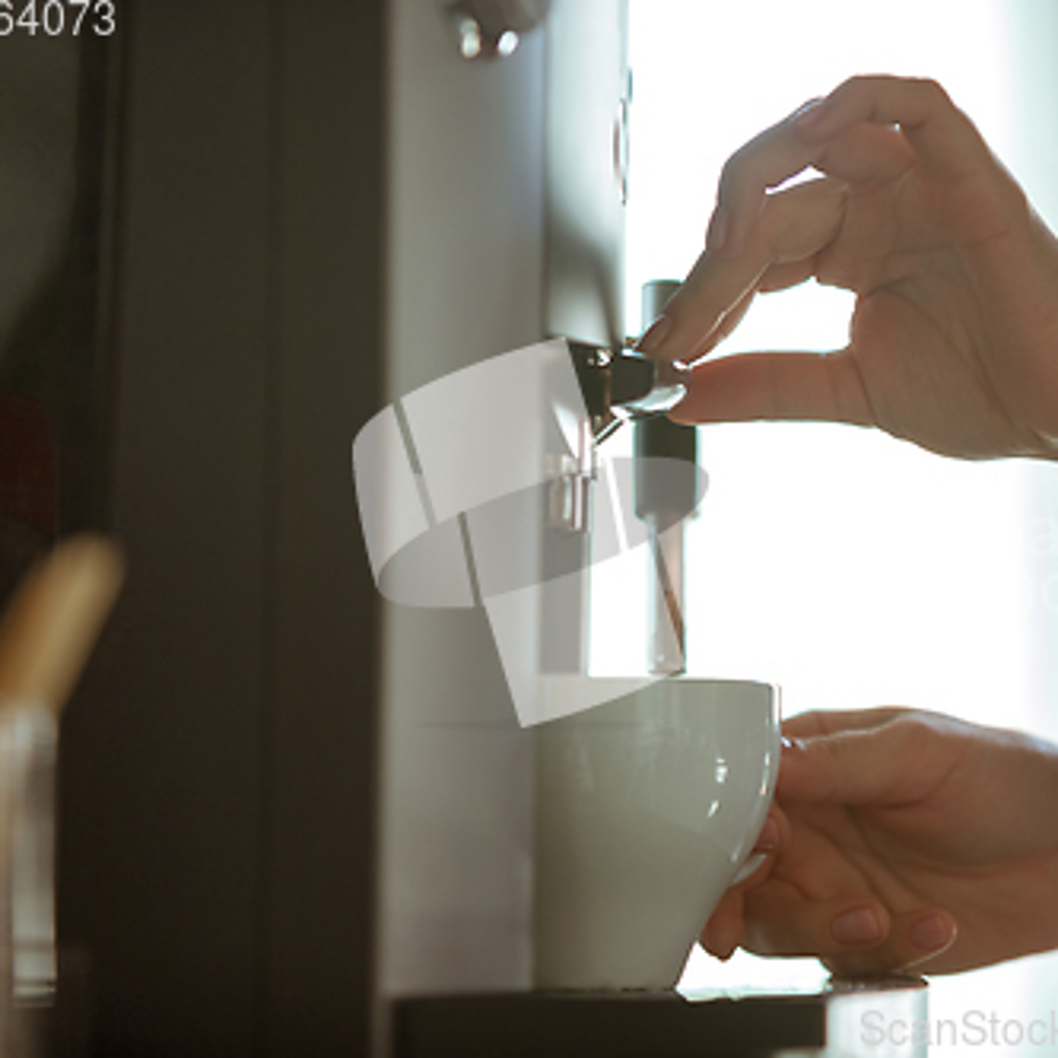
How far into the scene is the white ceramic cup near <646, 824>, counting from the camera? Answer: 19.6 in.
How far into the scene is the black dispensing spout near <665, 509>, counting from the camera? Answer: 23.0 in.
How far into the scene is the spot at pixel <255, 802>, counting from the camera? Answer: 16.8 in.
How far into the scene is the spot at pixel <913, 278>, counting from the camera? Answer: 22.7 in.
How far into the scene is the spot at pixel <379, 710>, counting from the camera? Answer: 17.1 in.
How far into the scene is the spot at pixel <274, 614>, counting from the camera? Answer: 17.0 in.
